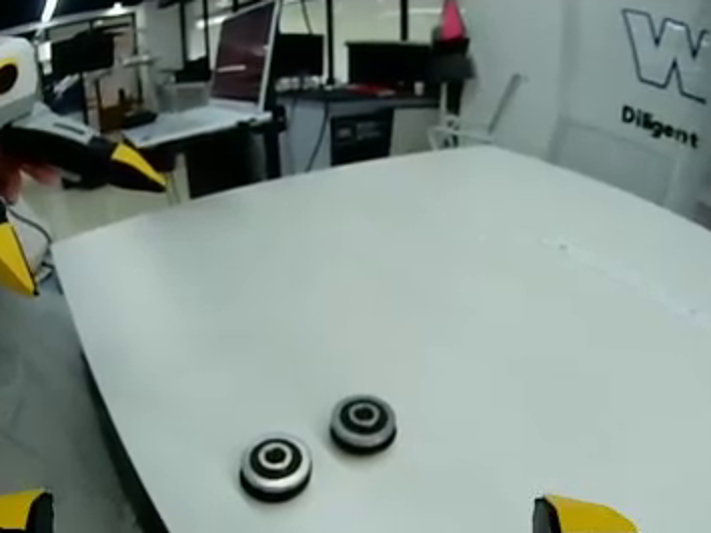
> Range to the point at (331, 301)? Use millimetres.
About 410 millimetres.
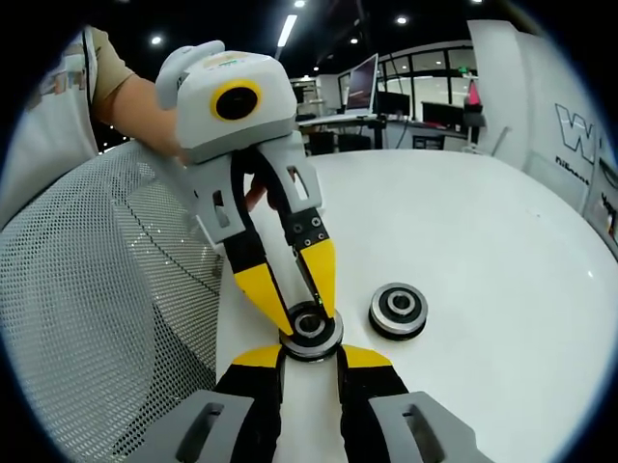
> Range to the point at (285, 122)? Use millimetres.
About 93 millimetres.
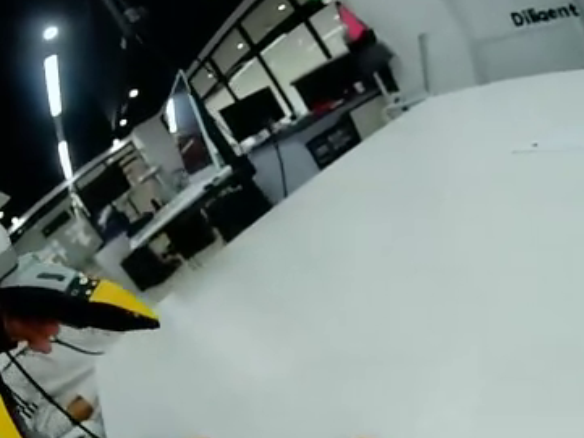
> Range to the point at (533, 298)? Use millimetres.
About 185 millimetres.
